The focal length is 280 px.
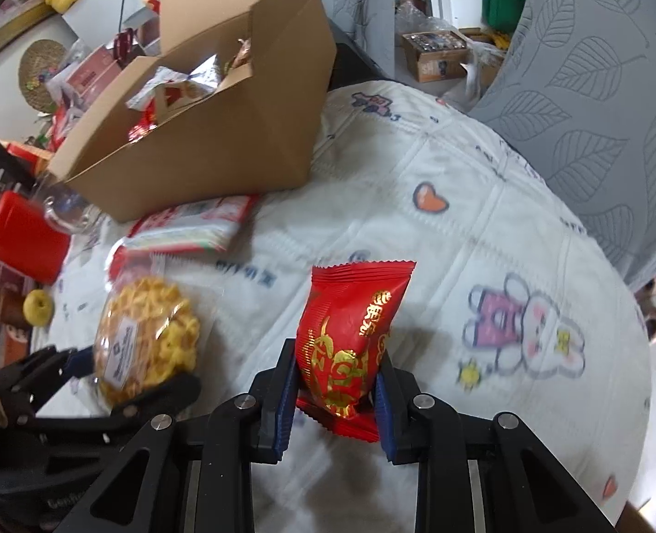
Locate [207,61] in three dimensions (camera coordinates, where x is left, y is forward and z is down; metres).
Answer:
(0.133, 0.231, -0.225)

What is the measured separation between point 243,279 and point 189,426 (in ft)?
0.359

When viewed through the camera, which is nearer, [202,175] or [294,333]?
[294,333]

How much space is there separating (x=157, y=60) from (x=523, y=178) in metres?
0.457

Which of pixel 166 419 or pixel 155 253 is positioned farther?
pixel 155 253

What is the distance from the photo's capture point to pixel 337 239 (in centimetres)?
16.1

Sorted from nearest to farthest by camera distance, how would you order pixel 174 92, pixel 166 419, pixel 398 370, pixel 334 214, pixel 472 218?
1. pixel 166 419
2. pixel 398 370
3. pixel 472 218
4. pixel 334 214
5. pixel 174 92

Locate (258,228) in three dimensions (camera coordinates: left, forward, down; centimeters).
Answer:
(4.6, 18.0, -2.5)

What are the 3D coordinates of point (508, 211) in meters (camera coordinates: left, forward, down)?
(-0.109, 0.145, -0.034)

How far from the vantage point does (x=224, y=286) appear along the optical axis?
171 millimetres

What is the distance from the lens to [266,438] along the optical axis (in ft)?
0.211

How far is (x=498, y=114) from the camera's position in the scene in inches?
14.03

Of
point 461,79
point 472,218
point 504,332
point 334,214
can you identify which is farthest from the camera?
point 461,79

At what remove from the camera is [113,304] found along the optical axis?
13.8cm

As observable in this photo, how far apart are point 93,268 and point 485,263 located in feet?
1.178

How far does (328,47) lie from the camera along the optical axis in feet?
0.775

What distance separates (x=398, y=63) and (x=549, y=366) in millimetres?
1780

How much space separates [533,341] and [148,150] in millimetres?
243

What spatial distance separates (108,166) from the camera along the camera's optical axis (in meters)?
0.152

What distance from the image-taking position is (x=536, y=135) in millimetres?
300

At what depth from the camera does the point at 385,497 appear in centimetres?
10.0

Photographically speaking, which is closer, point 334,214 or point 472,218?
point 472,218

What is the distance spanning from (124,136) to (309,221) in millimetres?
267
